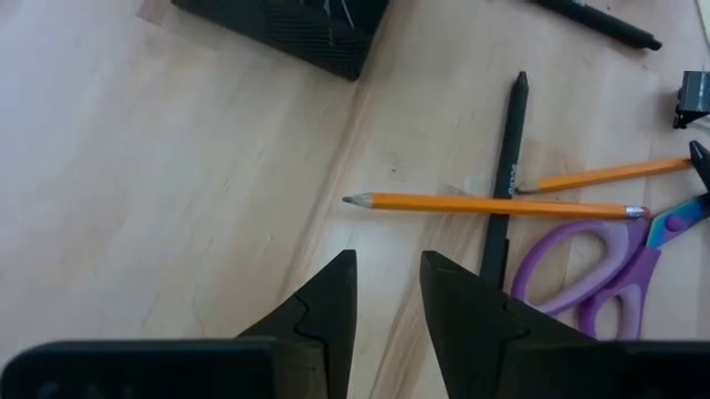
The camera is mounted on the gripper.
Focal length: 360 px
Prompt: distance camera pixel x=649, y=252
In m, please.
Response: 0.202 m

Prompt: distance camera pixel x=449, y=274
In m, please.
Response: 0.087 m

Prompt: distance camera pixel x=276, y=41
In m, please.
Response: 0.182 m

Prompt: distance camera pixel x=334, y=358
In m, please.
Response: 0.064 m

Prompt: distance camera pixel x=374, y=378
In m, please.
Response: 0.164 m

